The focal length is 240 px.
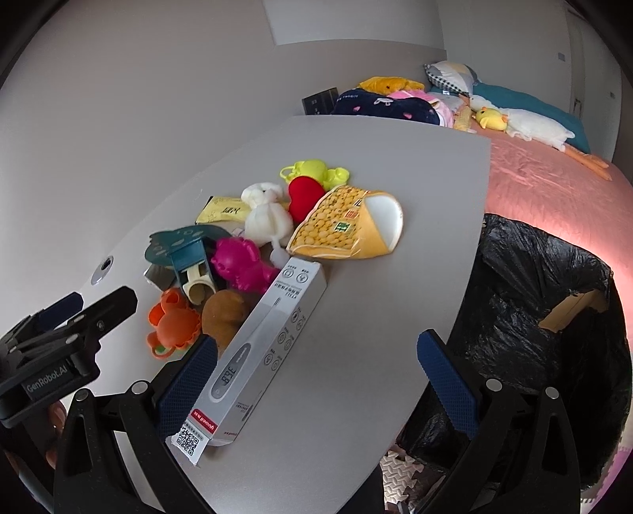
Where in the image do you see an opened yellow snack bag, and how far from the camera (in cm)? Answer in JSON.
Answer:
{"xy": [348, 222], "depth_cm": 21.1}

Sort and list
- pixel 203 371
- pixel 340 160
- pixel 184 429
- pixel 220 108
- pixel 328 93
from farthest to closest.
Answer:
pixel 328 93
pixel 220 108
pixel 340 160
pixel 184 429
pixel 203 371

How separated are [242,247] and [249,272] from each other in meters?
0.023

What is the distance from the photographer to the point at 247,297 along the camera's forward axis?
0.194 m

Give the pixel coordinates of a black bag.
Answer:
(534, 316)

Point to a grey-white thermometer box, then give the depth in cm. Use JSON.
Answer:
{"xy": [269, 344], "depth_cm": 14.3}

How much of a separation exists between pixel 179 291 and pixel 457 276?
243 mm

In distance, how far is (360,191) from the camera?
0.238 meters

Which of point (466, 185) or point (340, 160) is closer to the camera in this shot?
point (466, 185)

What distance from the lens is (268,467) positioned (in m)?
0.111

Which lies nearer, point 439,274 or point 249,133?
point 439,274

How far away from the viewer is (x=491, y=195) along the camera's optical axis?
0.648 meters

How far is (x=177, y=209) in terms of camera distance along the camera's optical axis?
349 millimetres

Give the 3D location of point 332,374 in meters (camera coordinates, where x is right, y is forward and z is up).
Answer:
(0.010, 0.148, -0.071)

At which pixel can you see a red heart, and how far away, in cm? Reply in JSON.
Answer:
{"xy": [305, 194], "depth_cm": 22.5}

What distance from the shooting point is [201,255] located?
18.9 centimetres

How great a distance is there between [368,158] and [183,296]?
296mm

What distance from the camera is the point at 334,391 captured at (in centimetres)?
14.0

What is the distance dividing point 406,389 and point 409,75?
1.581m

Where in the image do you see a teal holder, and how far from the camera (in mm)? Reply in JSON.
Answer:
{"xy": [186, 249], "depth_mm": 188}

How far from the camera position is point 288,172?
289 mm

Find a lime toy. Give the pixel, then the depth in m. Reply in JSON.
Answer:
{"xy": [317, 170], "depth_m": 0.264}

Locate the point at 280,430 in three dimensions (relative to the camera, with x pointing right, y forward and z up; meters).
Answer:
(-0.024, 0.128, -0.105)
